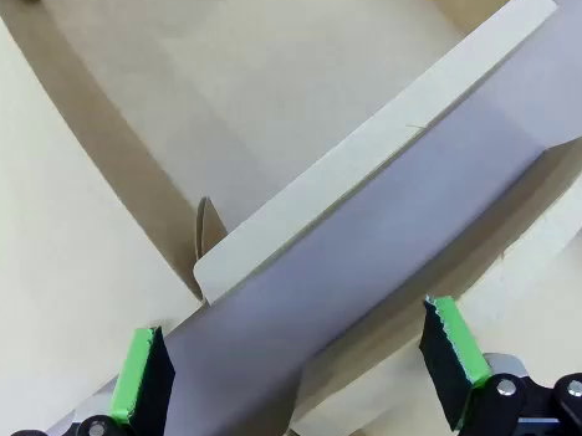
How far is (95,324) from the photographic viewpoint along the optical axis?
0.493 ft

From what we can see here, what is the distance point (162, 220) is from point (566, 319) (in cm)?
22.4

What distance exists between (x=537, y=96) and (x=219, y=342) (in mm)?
231

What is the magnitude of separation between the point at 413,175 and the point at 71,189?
169mm

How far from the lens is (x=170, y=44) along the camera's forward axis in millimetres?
246

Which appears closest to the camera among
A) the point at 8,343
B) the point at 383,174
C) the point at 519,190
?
the point at 8,343

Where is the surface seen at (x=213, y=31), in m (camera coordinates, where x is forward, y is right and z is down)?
(0.245, -0.044, -0.109)

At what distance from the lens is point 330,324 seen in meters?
0.236

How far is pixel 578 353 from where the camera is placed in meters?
0.221

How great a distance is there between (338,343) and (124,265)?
0.118 m

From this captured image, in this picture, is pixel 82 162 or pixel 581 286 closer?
pixel 82 162

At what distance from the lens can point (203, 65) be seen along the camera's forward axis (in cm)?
24.4

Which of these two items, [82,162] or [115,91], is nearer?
[82,162]

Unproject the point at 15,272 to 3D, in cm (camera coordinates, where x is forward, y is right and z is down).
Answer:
(15.1, -10.6, 2.2)

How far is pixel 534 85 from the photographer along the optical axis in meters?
0.232

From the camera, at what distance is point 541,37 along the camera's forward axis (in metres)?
0.233

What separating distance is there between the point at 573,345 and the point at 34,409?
277 mm

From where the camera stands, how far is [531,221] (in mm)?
149

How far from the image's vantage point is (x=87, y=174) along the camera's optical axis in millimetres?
158

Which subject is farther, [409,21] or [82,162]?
[409,21]

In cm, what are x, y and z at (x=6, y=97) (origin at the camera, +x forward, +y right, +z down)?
(16.0, -12.0, -5.1)

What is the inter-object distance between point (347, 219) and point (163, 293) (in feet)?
0.379

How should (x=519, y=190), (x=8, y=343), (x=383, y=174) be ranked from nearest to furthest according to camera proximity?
(x=8, y=343) → (x=519, y=190) → (x=383, y=174)
